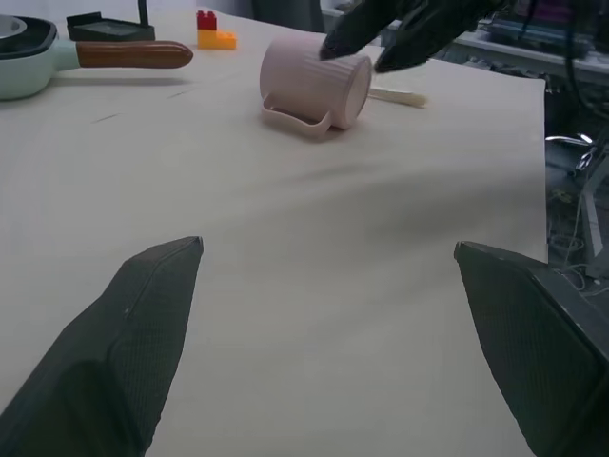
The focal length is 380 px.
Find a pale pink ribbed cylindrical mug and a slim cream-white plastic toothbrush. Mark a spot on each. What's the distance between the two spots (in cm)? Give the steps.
Pale pink ribbed cylindrical mug: pixel (316, 83), depth ≈ 35.1 cm
Slim cream-white plastic toothbrush: pixel (399, 95), depth ≈ 47.7 cm
Offset across the image ≈ 11.5 cm
Depth offset = 47.7 - 35.1 = 12.6 cm
Straight-line distance = √(offset across the image² + depth offset²) = √(11.5² + 12.6²) = 17.1 cm
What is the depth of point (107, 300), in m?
0.066
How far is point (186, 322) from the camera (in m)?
0.088
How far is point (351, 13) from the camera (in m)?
0.257
